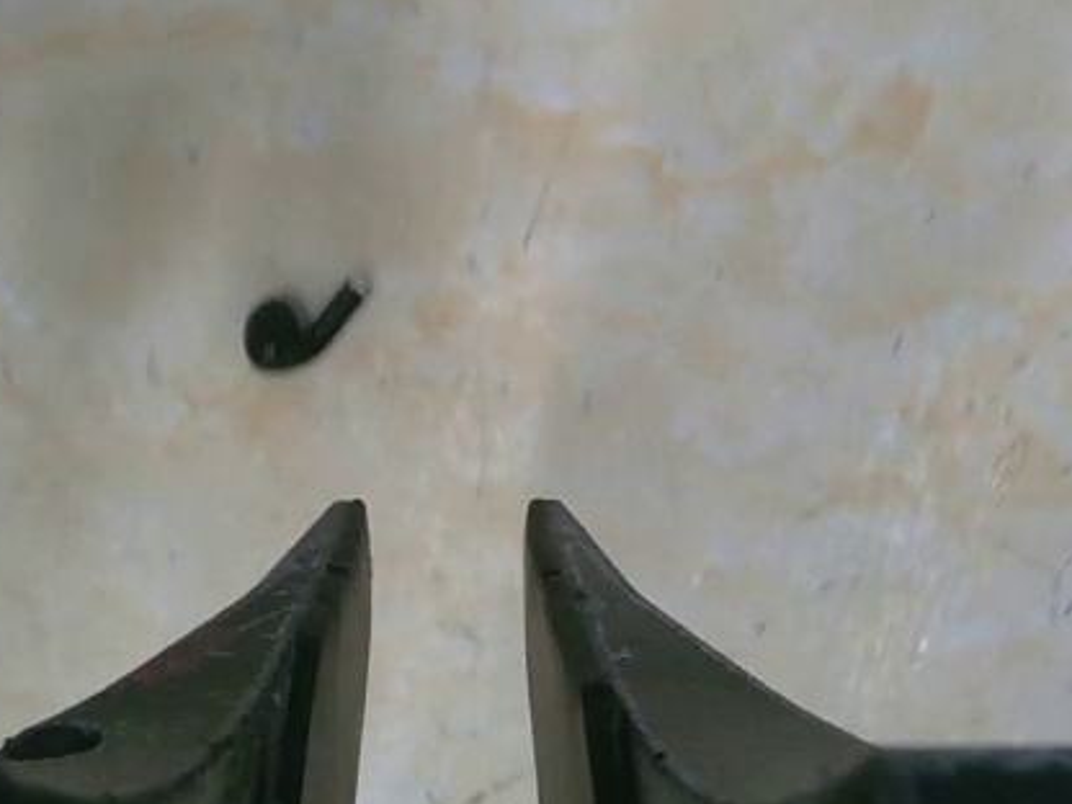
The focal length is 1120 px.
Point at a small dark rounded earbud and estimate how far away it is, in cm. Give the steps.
Pixel: (282, 338)
Endpoints: (247, 342), (350, 318)
Span in pixels = √((350 - 247)² + (342 - 318)²) = 106 px
Real span ≈ 2.6 cm
Distance = focal length · real span / span in pixels = 1120 · 2.6 / 106 = 27.5 cm
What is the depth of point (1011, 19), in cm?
24.4
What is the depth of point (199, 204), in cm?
27.1
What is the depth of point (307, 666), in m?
0.090
